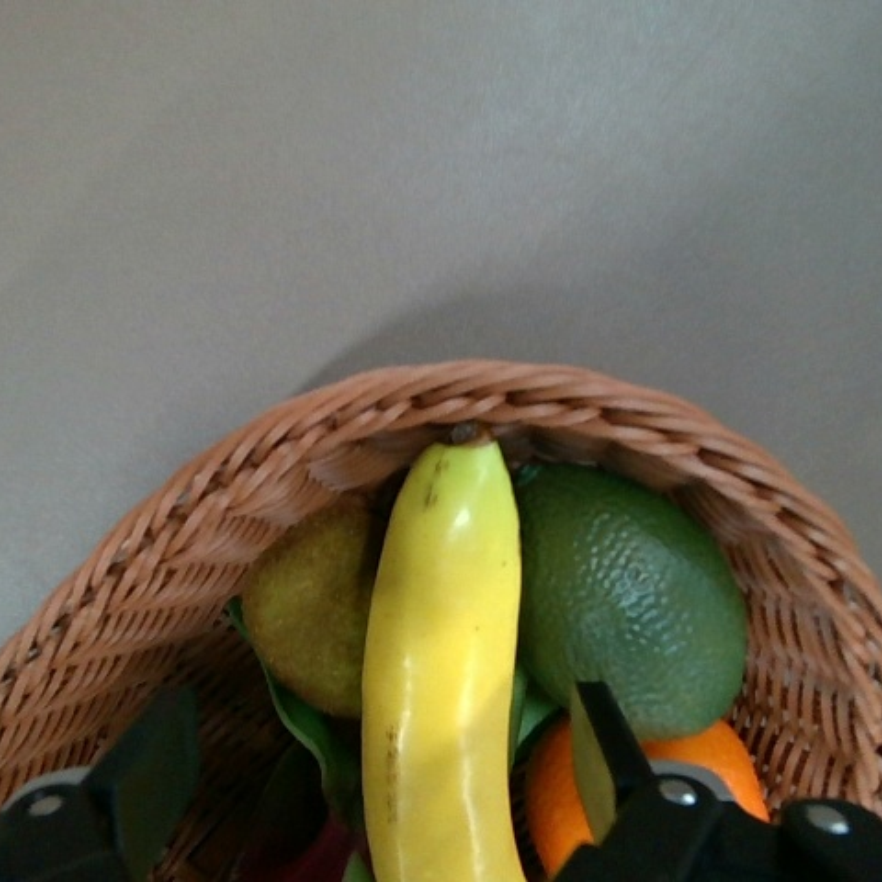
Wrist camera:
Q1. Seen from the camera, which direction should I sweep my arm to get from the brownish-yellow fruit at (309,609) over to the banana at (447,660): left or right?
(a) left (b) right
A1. (b) right

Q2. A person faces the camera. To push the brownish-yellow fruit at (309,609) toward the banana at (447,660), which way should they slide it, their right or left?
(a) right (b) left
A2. (b) left

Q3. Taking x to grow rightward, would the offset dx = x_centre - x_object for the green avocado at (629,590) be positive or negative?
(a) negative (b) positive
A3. (a) negative

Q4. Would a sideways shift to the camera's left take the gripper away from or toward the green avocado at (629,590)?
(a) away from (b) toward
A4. (a) away from

